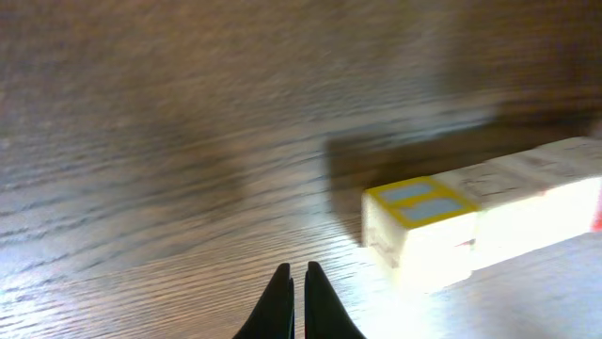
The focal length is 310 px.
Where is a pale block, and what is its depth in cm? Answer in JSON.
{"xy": [419, 217], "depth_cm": 10.0}
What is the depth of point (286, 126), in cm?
10.3
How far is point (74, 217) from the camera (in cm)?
9.3
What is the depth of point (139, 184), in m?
0.095
